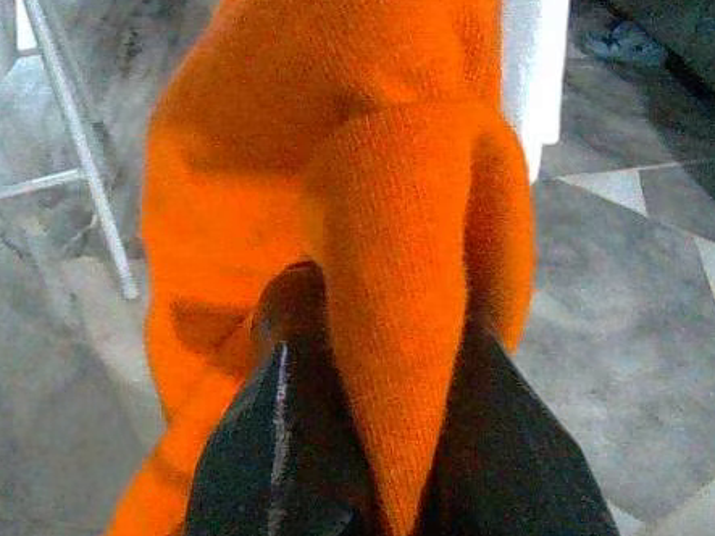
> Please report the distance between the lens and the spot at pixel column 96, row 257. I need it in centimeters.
Maybe 92.8 cm.
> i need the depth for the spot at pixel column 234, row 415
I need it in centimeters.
Close to 6.1 cm.
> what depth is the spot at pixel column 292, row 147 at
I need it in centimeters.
Depth: 8.8 cm.
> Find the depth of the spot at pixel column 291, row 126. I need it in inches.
3.4 in.
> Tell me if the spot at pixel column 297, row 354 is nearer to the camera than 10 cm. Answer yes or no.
Yes.
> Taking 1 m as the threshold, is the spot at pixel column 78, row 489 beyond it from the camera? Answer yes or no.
No.
